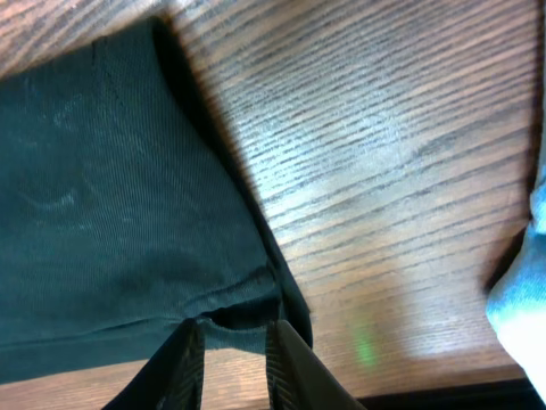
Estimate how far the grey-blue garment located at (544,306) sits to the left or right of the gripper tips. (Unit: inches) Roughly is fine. Best guess: 5 in to the right.
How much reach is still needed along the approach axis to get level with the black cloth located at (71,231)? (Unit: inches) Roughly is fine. 2 in along the approach axis.
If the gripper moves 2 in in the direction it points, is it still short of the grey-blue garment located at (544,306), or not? No.
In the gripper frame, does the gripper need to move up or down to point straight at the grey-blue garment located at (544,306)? You'd move down.
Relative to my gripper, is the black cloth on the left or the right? Confirmed: left.
